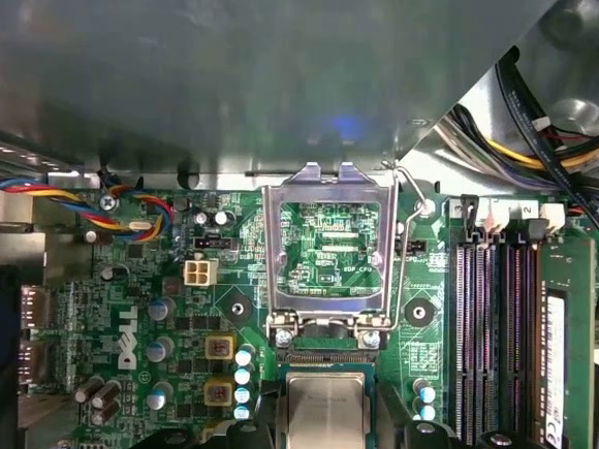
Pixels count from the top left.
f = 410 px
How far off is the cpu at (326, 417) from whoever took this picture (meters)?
0.151 m
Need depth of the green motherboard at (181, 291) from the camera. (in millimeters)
170 mm
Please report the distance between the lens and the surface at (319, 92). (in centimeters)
8.5 cm
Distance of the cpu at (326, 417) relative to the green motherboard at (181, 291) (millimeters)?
77 mm
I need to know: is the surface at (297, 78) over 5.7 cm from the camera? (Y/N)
Y
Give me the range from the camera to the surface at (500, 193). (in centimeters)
17.7 cm
